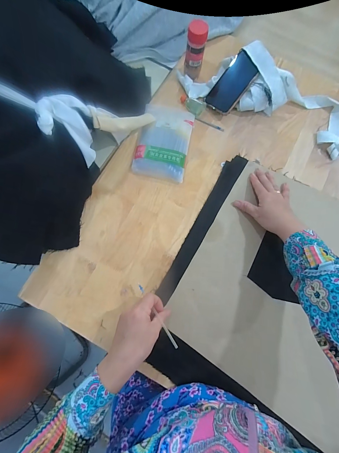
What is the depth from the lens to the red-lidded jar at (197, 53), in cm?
48.2
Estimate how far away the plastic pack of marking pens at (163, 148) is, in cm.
48.1
